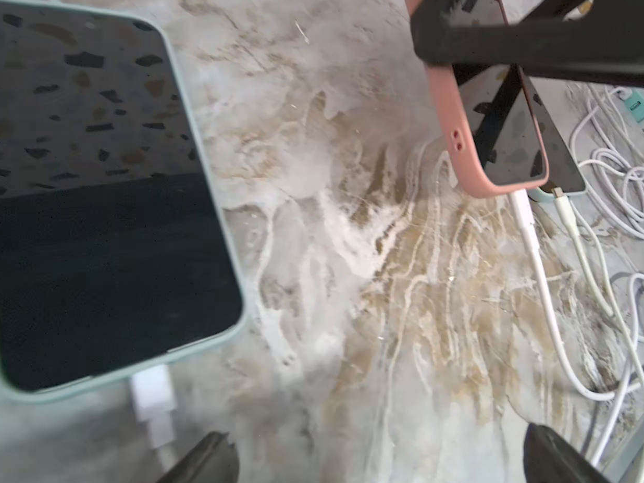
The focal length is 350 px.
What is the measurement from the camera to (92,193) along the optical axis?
14.2 cm

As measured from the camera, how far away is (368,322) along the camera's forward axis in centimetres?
16.7

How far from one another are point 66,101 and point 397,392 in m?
0.17

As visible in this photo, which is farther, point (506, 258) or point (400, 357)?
point (506, 258)

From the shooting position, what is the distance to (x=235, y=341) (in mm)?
146

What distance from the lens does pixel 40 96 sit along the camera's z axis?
150 millimetres

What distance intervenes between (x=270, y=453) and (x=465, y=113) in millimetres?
139

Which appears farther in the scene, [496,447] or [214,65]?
[214,65]

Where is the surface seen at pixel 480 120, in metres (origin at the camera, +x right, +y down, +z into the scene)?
(0.063, -0.045, 0.130)

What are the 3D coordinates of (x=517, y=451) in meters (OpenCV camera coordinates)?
(0.101, 0.102, 0.165)

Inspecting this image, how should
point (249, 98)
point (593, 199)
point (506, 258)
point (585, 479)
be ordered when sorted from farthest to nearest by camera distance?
point (593, 199) → point (506, 258) → point (249, 98) → point (585, 479)

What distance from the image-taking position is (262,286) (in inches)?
6.21

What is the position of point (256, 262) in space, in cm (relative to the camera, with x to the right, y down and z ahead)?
(-2.7, 0.9, 16.2)

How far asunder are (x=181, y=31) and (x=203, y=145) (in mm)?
68

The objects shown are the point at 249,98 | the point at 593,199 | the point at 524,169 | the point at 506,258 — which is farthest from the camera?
the point at 593,199

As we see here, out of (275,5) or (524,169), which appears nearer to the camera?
(524,169)

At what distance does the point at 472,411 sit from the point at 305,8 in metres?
0.26

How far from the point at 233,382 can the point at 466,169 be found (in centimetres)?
11.8

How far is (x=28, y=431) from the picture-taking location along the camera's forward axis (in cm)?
11.8

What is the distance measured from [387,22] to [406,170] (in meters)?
0.14

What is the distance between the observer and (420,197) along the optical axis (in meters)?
0.21

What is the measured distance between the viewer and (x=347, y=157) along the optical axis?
20.4 cm

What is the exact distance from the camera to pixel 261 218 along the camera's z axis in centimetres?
17.1
